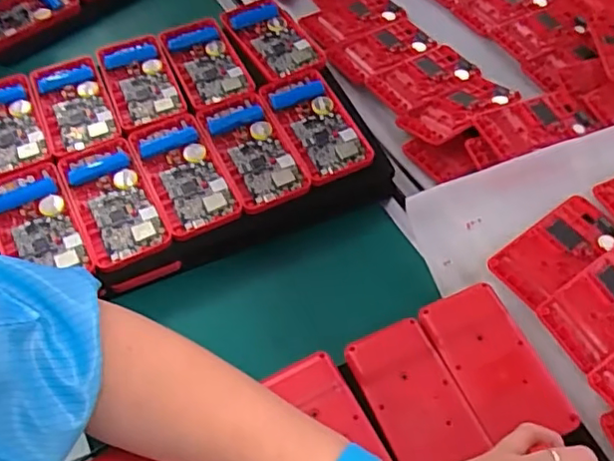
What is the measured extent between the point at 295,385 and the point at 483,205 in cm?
22.5

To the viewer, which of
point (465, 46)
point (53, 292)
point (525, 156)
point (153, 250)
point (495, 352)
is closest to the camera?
point (53, 292)

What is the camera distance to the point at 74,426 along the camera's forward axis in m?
0.333

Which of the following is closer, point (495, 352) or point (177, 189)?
point (495, 352)

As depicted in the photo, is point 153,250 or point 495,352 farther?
point 153,250

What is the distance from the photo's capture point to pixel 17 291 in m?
0.339

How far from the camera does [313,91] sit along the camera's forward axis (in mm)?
552

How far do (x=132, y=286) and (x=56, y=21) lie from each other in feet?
1.167

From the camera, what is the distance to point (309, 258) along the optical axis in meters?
0.514

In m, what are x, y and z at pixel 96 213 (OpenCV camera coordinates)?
(-0.171, -0.014, 0.490)

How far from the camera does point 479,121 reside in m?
0.562

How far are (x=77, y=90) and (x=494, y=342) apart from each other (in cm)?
42.5

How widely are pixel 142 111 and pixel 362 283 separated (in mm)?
252

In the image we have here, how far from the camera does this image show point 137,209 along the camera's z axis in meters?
0.491

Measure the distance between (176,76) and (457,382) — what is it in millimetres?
372

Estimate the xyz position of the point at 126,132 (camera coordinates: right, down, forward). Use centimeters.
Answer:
(-15.9, -8.6, 52.9)

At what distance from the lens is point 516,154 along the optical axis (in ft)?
1.771

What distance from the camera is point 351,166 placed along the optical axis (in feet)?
1.686

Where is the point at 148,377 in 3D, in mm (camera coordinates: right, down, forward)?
(-91, 84, 346)

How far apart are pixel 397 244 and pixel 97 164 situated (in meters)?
0.267

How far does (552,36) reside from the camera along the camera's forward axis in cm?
66.0

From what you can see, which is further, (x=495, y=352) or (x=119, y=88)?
(x=119, y=88)

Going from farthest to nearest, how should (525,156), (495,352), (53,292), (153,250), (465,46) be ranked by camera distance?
1. (465,46)
2. (525,156)
3. (153,250)
4. (495,352)
5. (53,292)
